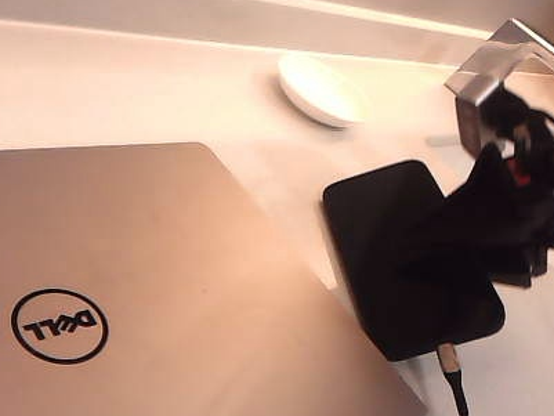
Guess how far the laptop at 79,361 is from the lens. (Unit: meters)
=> 0.253 meters.
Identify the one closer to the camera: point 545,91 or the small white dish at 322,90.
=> The small white dish at 322,90.
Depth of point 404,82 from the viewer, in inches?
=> 31.1 inches.
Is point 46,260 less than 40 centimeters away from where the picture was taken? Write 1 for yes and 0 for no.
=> 1
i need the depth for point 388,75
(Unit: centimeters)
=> 78.4 centimeters.
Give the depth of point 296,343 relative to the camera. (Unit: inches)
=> 12.7 inches.
